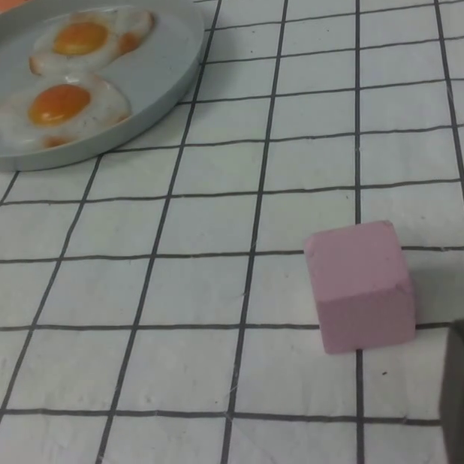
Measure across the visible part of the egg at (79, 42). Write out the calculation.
Real span ≈ 8.2 cm
Edge pixels: (33, 48), (147, 34)
Span in the image = √((147 - 33)² + (48 - 34)²) = 115 px
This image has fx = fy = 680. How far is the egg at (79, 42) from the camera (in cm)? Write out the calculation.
Distance = focal length · real span / span in the image = 680 · 8.2 / 115 = 48.5 cm
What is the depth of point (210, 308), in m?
0.294
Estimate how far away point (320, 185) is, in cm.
33.2
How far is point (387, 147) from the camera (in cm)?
34.1
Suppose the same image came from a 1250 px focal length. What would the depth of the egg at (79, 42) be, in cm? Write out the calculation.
Distance = focal length · real span / span in the image = 1250 · 8.2 / 115 = 89.1 cm
